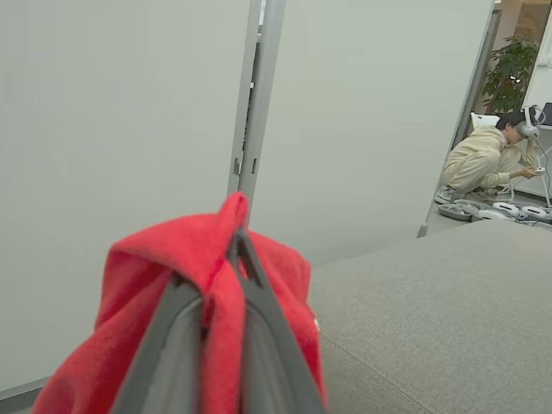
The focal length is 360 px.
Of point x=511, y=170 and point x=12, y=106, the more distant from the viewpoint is point x=511, y=170.
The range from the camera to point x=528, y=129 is 330.7 cm.
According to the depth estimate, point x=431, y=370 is 46.0 cm from the camera.
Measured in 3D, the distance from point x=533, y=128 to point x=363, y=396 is 359.4 cm.
